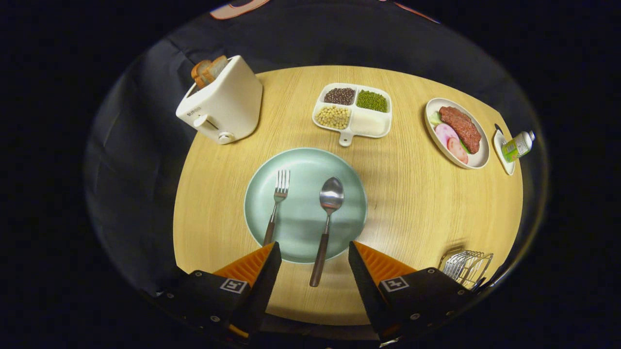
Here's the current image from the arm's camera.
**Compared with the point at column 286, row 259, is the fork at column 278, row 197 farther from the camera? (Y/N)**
Y.

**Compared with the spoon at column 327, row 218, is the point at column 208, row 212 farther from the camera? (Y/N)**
Y.

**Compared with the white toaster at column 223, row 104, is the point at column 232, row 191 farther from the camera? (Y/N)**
Y.

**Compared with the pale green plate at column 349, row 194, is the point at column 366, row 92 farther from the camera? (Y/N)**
Y.

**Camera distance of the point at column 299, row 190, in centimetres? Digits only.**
27.7

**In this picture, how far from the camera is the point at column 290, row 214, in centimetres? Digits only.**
27.0

